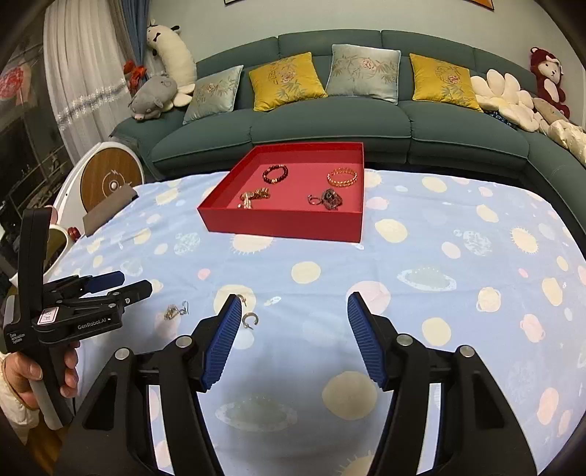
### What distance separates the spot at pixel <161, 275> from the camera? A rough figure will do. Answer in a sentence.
The camera sees the spot at pixel <161, 275> at a depth of 30 centimeters.

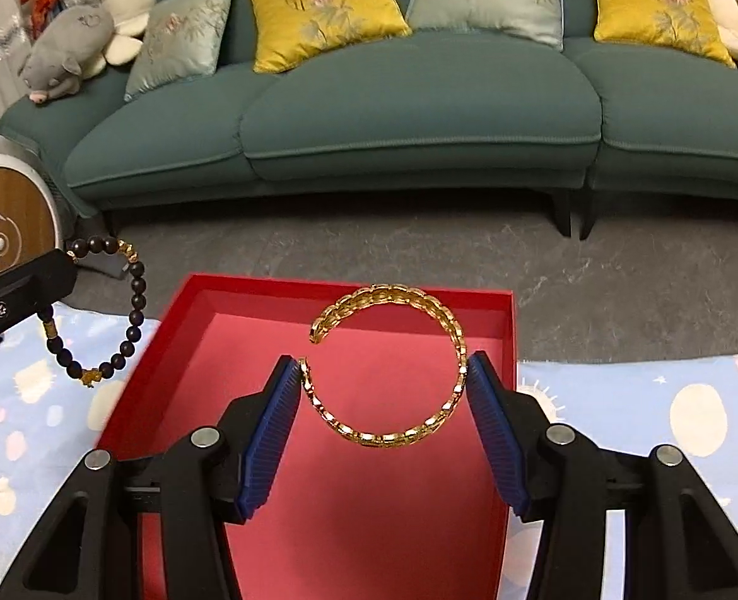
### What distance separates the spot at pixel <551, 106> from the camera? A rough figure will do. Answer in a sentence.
The camera sees the spot at pixel <551, 106> at a depth of 55 centimeters.

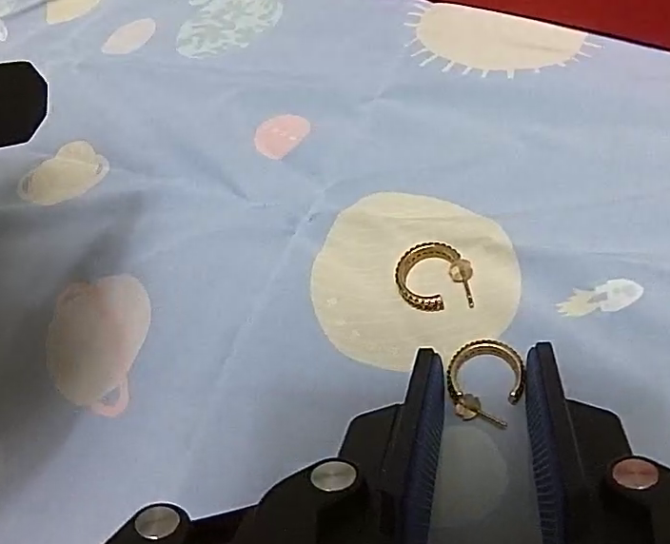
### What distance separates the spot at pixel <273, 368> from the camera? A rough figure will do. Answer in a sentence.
The camera sees the spot at pixel <273, 368> at a depth of 14 centimeters.

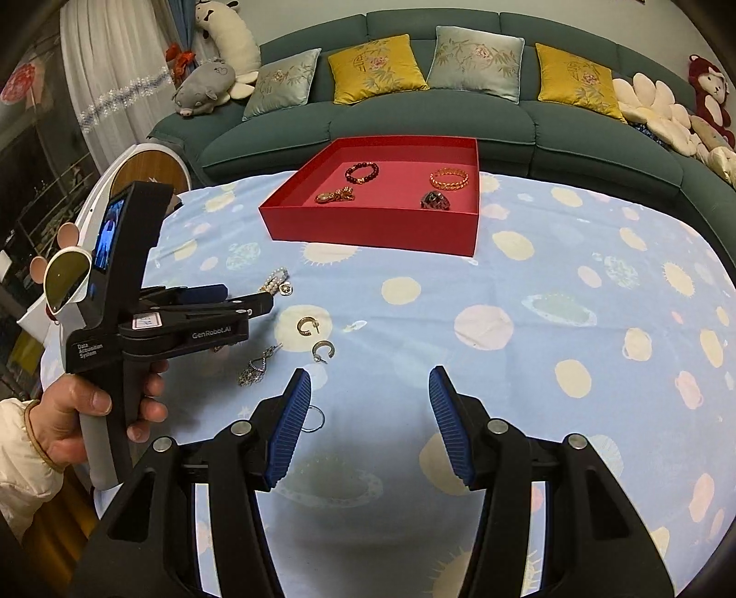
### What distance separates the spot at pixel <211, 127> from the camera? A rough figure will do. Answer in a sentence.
The camera sees the spot at pixel <211, 127> at a depth of 108 centimeters.

